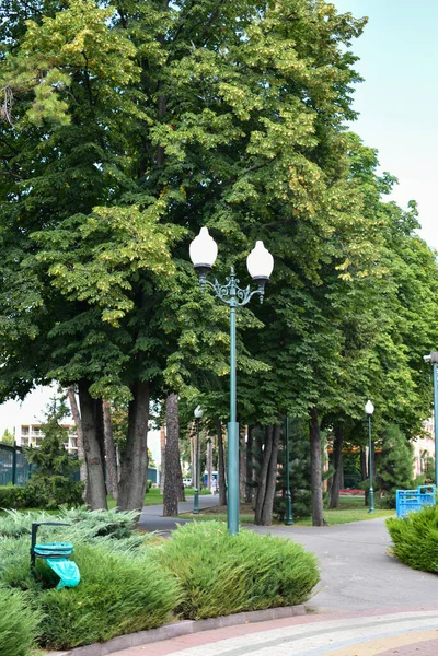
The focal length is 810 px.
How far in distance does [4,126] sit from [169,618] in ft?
48.9

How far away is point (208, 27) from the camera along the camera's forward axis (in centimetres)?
2111

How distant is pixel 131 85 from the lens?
20.1 meters

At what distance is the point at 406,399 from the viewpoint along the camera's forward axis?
36125mm

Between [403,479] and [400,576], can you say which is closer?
[400,576]

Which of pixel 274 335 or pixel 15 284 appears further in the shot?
pixel 274 335

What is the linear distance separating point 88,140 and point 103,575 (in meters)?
13.3

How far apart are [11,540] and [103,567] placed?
1.63 metres

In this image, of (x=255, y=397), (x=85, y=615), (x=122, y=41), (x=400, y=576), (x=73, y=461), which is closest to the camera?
(x=85, y=615)

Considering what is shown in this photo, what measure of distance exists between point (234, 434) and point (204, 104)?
11298mm

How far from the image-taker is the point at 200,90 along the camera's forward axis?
20.0m

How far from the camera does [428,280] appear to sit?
40656mm

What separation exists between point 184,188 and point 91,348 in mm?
4851

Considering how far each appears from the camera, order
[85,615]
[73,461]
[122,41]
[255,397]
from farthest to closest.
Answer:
[73,461]
[255,397]
[122,41]
[85,615]

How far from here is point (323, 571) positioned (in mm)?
14414

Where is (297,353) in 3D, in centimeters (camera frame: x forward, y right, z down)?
(2269, 220, 72)

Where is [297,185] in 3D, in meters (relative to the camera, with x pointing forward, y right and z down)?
(18.14, 1.76, -3.21)

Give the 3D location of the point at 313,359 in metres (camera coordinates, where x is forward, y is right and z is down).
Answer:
(22.44, 2.63, 0.87)

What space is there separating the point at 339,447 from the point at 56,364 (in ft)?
73.3

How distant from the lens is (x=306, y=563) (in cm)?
1075

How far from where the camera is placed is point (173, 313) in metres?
18.7

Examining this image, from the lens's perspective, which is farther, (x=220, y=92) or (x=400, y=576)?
(x=220, y=92)

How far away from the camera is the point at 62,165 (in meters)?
19.3
